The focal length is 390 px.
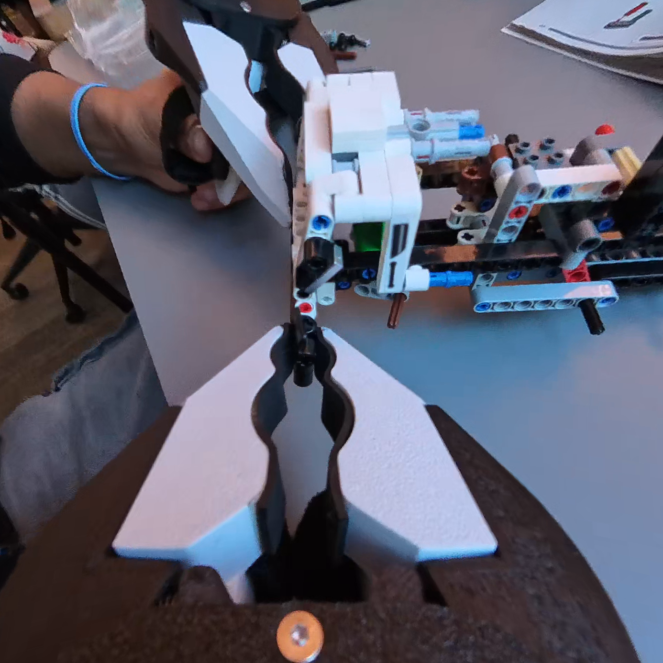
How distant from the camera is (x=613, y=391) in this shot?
16.4cm

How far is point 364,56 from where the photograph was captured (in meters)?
0.347

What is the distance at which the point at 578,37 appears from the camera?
282 millimetres

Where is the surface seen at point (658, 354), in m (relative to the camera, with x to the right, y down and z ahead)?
(0.133, 0.011, 0.168)

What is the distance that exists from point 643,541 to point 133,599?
6.48 inches

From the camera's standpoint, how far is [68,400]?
431 mm

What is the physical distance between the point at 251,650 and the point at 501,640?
0.104ft

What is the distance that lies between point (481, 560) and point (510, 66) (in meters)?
0.327

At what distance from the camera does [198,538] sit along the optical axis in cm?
6.0

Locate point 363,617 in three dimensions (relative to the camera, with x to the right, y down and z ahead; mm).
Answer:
(4, 38, 48)

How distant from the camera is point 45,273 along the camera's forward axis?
1.558 meters

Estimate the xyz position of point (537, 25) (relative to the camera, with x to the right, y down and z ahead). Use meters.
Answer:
(0.139, -0.206, 0.300)

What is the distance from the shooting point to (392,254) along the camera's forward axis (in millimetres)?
131

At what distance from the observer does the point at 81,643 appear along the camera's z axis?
46mm

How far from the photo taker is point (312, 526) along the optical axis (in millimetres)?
159

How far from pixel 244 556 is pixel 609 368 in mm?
169
